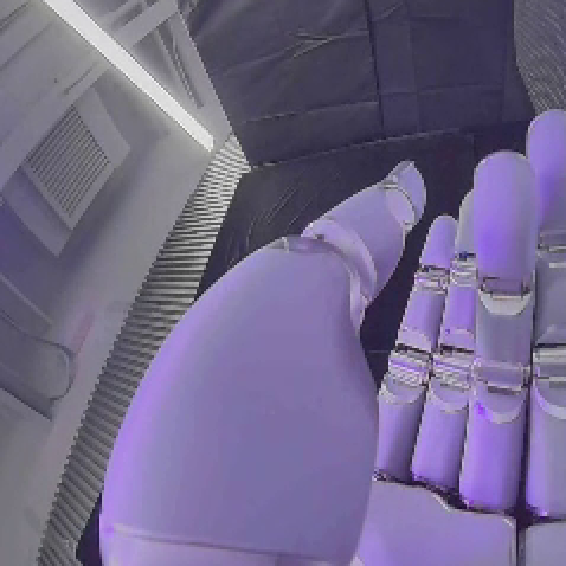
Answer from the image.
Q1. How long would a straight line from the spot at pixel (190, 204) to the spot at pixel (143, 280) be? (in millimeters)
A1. Straight line: 398 millimeters.

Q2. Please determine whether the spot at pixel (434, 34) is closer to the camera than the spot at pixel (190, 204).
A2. yes

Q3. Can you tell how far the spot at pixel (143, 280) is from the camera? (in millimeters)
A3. About 1532 millimeters.

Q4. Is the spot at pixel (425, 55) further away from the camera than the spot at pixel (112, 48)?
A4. no

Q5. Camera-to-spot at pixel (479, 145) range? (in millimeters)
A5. Somewhere near 1035 millimeters.

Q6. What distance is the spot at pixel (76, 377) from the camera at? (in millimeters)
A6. Approximately 1360 millimeters.

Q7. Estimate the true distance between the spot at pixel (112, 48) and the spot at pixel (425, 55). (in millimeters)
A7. That's roughly 1261 millimeters.

